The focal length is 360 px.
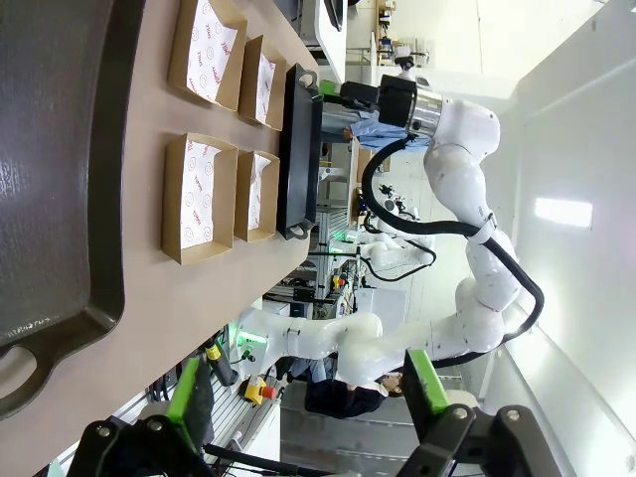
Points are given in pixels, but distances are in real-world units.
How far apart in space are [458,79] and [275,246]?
4.13 meters

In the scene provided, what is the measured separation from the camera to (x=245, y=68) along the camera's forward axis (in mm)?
508

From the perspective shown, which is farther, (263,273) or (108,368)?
(263,273)

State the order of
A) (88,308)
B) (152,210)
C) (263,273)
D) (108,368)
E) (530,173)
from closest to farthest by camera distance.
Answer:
(88,308) → (108,368) → (152,210) → (263,273) → (530,173)

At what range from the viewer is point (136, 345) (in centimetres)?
33.7

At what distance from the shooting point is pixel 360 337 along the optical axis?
911 mm

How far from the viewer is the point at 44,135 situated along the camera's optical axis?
0.20 metres

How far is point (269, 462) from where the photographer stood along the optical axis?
614 millimetres

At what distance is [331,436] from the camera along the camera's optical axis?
354.3cm

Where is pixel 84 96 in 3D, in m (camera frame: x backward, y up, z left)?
(-0.232, 0.119, 0.188)

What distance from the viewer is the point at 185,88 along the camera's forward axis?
0.38 metres

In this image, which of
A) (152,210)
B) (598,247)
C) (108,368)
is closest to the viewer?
(108,368)

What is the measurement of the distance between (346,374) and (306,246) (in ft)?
1.23

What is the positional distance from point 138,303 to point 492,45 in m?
4.99

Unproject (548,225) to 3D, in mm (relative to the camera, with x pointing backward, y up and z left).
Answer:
(-2915, 173, -2176)

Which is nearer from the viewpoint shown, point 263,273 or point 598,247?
point 263,273

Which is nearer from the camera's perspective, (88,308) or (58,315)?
(58,315)

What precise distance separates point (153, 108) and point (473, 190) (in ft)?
1.66

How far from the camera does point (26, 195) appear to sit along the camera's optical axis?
0.19 meters

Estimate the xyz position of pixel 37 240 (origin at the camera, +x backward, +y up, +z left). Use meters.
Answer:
(-0.207, 0.002, 0.204)

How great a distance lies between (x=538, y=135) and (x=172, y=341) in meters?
3.84

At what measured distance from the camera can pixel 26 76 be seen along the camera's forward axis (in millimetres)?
170

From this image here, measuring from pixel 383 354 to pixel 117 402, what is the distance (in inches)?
25.76
